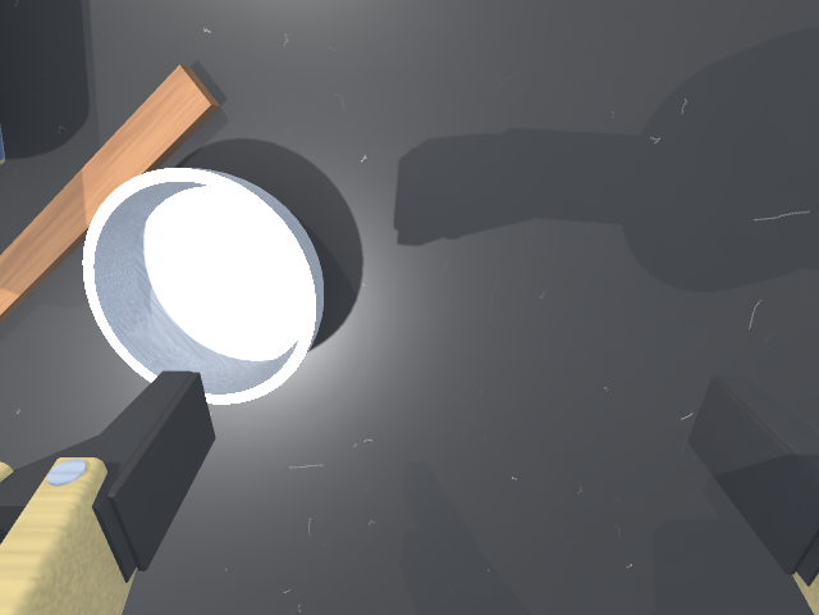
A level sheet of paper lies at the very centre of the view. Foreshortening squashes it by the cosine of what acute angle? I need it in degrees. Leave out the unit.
20

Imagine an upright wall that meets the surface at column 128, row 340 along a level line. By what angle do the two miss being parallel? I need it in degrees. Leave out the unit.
3

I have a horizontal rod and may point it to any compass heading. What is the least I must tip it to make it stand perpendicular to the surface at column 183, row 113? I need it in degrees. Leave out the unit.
90

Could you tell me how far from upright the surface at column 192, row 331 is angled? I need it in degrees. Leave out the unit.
90

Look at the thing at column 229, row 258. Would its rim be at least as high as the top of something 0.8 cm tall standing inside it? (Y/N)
Y

